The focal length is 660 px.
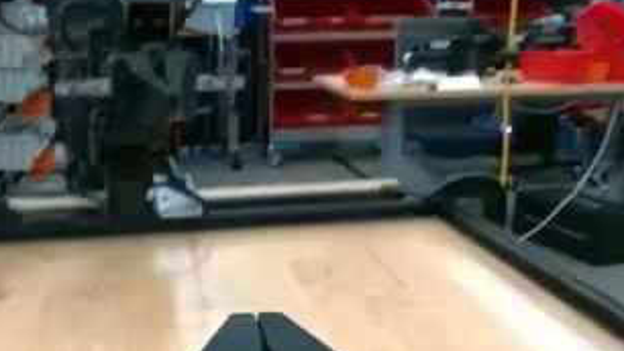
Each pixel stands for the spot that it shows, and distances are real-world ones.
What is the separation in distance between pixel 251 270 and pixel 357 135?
3.953 metres

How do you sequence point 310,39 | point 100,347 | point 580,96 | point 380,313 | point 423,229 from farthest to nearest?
point 310,39 > point 580,96 > point 423,229 > point 380,313 > point 100,347

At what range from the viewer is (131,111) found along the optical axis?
0.554m

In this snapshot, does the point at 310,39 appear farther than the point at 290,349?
Yes

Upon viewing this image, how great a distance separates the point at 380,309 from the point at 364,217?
24.0 cm

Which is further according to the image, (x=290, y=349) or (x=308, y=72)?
(x=308, y=72)

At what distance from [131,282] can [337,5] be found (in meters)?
3.810

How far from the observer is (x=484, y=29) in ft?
9.594

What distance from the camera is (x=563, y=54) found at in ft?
9.092

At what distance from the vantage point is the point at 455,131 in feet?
11.298

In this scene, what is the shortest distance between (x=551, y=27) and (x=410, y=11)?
99.0 cm

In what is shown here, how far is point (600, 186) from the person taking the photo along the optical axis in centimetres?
365.7

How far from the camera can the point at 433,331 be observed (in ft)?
1.720

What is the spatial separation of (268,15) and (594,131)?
198.5 cm

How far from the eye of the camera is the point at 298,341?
0.301 feet

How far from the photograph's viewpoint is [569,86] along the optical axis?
2716mm

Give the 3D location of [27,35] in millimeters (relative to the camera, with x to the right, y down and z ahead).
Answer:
(-1163, -579, 2578)

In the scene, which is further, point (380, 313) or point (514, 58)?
point (514, 58)

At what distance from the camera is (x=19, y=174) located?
271.4 centimetres

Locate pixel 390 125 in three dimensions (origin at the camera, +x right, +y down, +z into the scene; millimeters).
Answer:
(319, -210, 2971)

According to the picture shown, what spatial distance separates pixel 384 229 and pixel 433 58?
7.183 ft

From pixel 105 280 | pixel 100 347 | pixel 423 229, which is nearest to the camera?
pixel 100 347

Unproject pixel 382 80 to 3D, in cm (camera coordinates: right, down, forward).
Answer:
(25.7, -36.5, 270.2)
